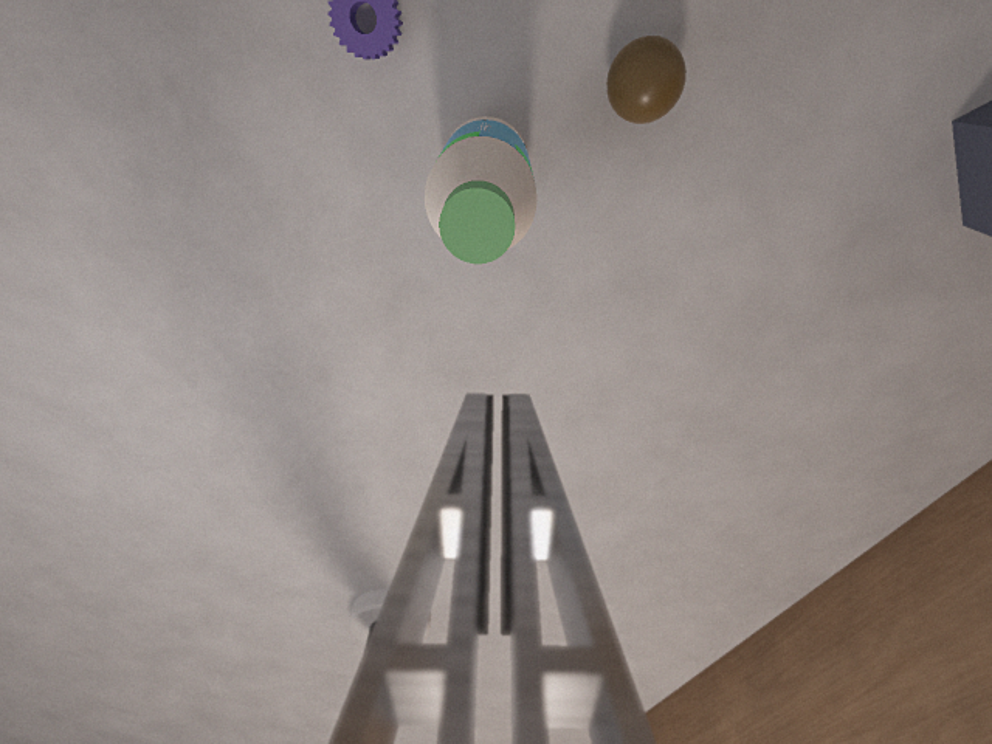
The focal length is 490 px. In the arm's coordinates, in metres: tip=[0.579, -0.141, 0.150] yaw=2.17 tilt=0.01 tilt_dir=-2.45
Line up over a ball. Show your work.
Ball: pixel (645, 79)
Where the gripper would land: (500, 226)
Gap right in the picture ≈ 0.070 m
Gap up in the picture ≈ 0.046 m
Picture right, in the arm's axes = (cos(yaw), sin(yaw)) = (cos(2.17), sin(2.17)) = (-0.564, 0.826)
Picture up, in the arm's axes = (-sin(yaw), cos(yaw)) = (-0.826, -0.564)
Move = gap right × picture right + gap up × picture up = 0.070 × (-0.564, 0.826) + 0.046 × (-0.826, -0.564) = (-0.077, 0.032) m
Target = tip + move = (0.579, -0.141) + (-0.077, 0.032) = (0.502, -0.109) m
Length of the move = √((-0.077)² + 0.032²) = 0.083 m
Lined up already (within 0.02 m)? 0.083 ≥ 0.02, so no
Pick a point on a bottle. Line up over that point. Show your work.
Bottle: pixel (479, 200)
Where the gripper would land: (500, 226)
Gap right in the picture ≈ -0.008 m
Gap up in the picture ≈ 0.009 m
Picture right, in the arm's axes = (cos(yaw), sin(yaw)) = (cos(2.17), sin(2.17)) = (-0.564, 0.826)
Picture up, in the arm's axes = (-sin(yaw), cos(yaw)) = (-0.826, -0.564)
Move = gap right × picture right + gap up × picture up = -0.008 × (-0.564, 0.826) + 0.009 × (-0.826, -0.564) = (-0.003, -0.012) m
Target = tip + move = (0.579, -0.141) + (-0.003, -0.012) = (0.576, -0.153) m
Length of the move = √((-0.003)² + (-0.012)²) = 0.012 m
Lined up already (within 0.02 m)? 0.012 < 0.02, so yes
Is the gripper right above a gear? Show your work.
Gear: pixel (357, 37)
Where the gripper would land: (500, 226)
Gap right in the picture ≈ -0.075 m
Gap up in the picture ≈ 0.062 m
Picture right, in the arm's axes = (cos(yaw), sin(yaw)) = (cos(2.17), sin(2.17)) = (-0.564, 0.826)
Picture up, in the arm's axes = (-sin(yaw), cos(yaw)) = (-0.826, -0.564)
Move = gap right × picture right + gap up × picture up = -0.075 × (-0.564, 0.826) + 0.062 × (-0.826, -0.564) = (-0.009, -0.097) m
Target = tip + move = (0.579, -0.141) + (-0.009, -0.097) = (0.570, -0.238) m
Length of the move = √((-0.009)² + (-0.097)²) = 0.097 m
Lined up (within 0.02 m)? 0.097 ≥ 0.02, so no
